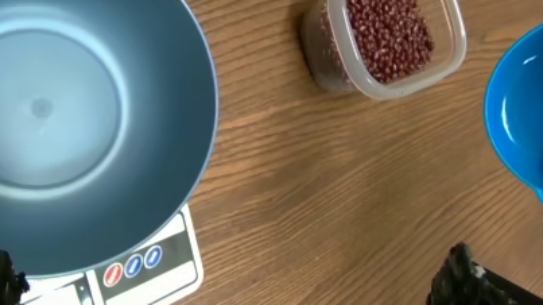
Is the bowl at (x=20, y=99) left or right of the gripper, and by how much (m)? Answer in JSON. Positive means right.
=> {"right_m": -0.120}
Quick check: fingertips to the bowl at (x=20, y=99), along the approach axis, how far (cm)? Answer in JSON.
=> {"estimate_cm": 15.7}
